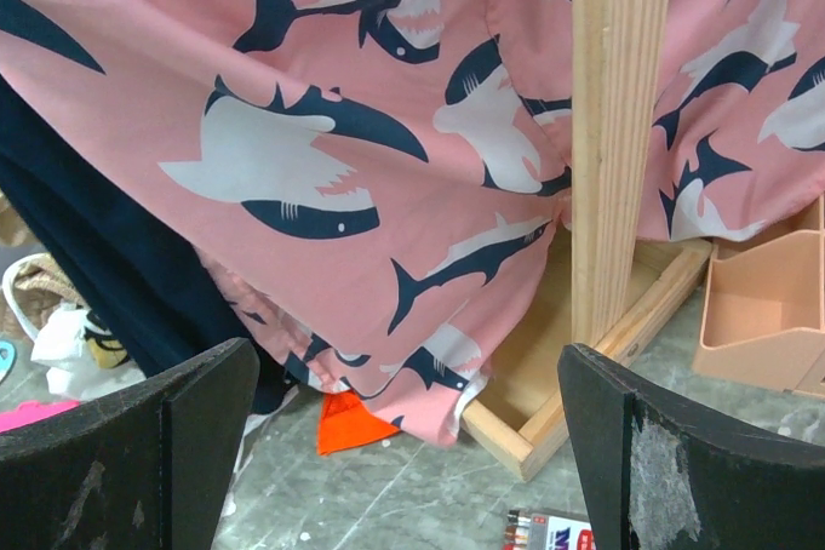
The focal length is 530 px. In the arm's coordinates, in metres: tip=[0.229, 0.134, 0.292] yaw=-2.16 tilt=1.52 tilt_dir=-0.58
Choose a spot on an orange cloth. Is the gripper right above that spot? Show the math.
Orange cloth: pixel (351, 429)
Going straight down, the gripper lands at: (511, 549)
Gap right in the image ≈ -0.125 m
Gap up in the image ≈ 0.099 m
Image right, in the arm's axes = (cos(yaw), sin(yaw)) = (cos(-2.16), sin(-2.16)) = (-0.556, -0.831)
Image up, in the arm's axes = (-sin(yaw), cos(yaw)) = (0.831, -0.556)
Move = gap right · image right + gap up · image up = -0.125 · (-0.556, -0.831) + 0.099 · (0.831, -0.556) = (0.152, 0.049) m
New position = tip + move = (0.229, 0.134) + (0.152, 0.049) = (0.381, 0.183) m
Distance to move = √(0.152² + 0.049²) = 0.160 m
Lined up (within 0.02 m)? 0.160 ≥ 0.02, so no
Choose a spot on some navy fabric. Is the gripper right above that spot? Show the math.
Navy fabric: pixel (141, 279)
Going straight down, the gripper lands at: (511, 549)
Gap right in the image ≈ -0.193 m
Gap up in the image ≈ 0.123 m
Image right, in the arm's axes = (cos(yaw), sin(yaw)) = (cos(-2.16), sin(-2.16)) = (-0.556, -0.831)
Image up, in the arm's axes = (-sin(yaw), cos(yaw)) = (0.831, -0.556)
Move = gap right · image right + gap up · image up = -0.193 · (-0.556, -0.831) + 0.123 · (0.831, -0.556) = (0.210, 0.092) m
New position = tip + move = (0.229, 0.134) + (0.210, 0.092) = (0.439, 0.226) m
Distance to move = √(0.210² + 0.092²) = 0.229 m
Lined up (within 0.02 m)? 0.229 ≥ 0.02, so no
